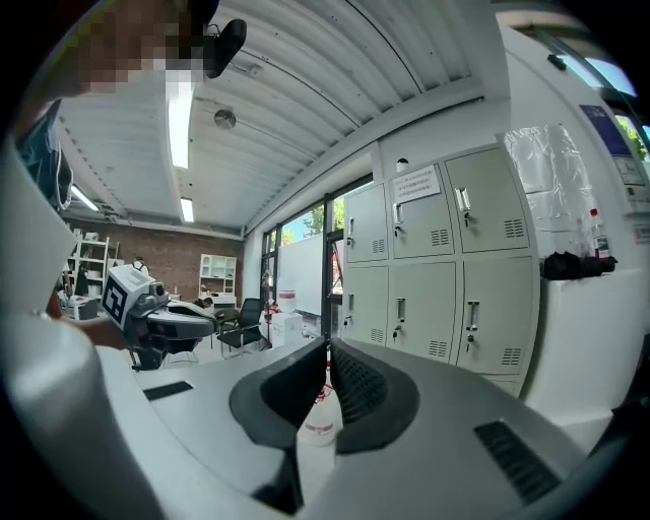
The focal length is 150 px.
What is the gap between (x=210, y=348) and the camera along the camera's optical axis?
2.19 meters

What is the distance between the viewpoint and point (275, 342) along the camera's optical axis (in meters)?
1.87

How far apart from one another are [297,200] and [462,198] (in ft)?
8.09

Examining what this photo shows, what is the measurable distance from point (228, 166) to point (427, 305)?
287.9 centimetres

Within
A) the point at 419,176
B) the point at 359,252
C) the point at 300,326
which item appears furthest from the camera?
the point at 300,326

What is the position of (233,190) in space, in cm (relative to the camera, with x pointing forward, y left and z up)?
(256.8, 182.0, 136.7)

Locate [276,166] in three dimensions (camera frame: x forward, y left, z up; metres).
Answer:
(2.067, 0.761, 1.443)

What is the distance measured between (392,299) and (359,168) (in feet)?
5.50

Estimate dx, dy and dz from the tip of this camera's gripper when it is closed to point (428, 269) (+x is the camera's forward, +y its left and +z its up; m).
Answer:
(0.473, -0.434, 0.015)

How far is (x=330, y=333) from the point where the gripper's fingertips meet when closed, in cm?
232.9

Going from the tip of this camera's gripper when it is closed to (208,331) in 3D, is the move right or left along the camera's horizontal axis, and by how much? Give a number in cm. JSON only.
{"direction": "left", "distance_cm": 16.5}

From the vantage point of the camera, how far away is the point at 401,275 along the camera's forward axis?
66.8 centimetres

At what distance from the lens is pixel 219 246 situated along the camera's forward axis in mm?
4110

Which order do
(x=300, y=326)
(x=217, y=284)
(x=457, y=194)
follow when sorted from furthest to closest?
(x=217, y=284), (x=300, y=326), (x=457, y=194)

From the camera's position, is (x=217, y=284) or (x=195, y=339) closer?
(x=195, y=339)

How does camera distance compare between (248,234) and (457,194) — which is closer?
(457,194)

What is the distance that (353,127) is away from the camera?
1.42 meters

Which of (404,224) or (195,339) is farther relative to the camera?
(404,224)

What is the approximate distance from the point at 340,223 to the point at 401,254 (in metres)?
1.63

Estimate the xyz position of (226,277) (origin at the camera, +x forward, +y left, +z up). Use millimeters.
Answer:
(4147, 3004, -518)

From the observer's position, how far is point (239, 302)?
14.160ft

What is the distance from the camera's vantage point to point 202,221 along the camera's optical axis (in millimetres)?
3751

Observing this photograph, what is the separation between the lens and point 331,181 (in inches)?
79.41

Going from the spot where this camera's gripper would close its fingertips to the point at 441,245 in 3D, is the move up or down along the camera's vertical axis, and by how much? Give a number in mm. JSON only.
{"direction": "up", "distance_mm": 117}

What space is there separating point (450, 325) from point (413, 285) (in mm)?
224

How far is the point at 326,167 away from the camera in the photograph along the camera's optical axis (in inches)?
73.32

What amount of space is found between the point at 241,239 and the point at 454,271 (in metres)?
5.06
